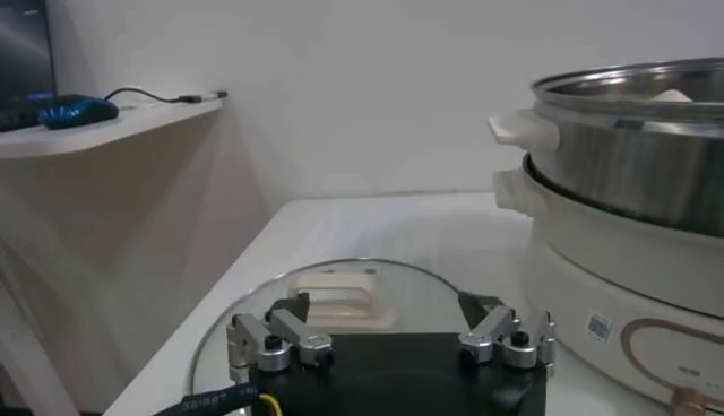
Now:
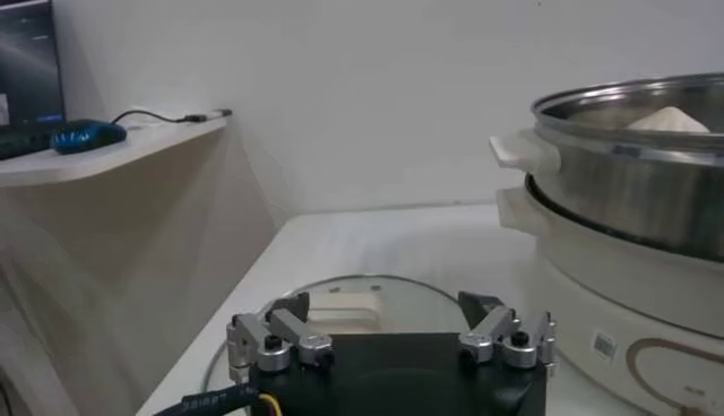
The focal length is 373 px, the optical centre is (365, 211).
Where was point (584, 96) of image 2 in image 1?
[585, 79]
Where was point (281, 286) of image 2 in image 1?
[274, 269]
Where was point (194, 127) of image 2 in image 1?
[188, 107]
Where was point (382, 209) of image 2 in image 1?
[379, 196]
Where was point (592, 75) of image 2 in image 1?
[593, 62]
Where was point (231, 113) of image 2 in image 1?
[226, 95]
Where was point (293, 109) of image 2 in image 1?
[290, 91]
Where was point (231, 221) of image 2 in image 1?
[225, 205]
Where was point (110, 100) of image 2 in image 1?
[103, 80]
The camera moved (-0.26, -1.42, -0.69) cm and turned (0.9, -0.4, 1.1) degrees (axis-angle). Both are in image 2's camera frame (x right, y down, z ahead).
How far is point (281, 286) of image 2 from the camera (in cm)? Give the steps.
In image 1: (274, 269)
Lens distortion: small
Without the rotation = (274, 269) rotated by (-0.9, 0.4, -1.1) degrees = (278, 277)
Disparity in y = 277 - 286 = -9 px, too small to triangulate
Estimated depth ≈ 51.0 cm
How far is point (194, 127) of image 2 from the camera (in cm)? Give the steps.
In image 1: (188, 107)
Lens distortion: small
Without the rotation = (188, 107) rotated by (-0.9, 0.4, -1.1) degrees = (190, 117)
Disparity in y = 117 - 127 = -10 px
Pixels from centre = 117 - 211 = -94 px
Depth = (focal length * move down - pixels from centre * move ahead) / disparity = (373 * (-1.42) - (-94) * (-0.69)) / (-10) = (-529.66 - 64.86) / (-10) = -594.52 / (-10) = 59.5 cm
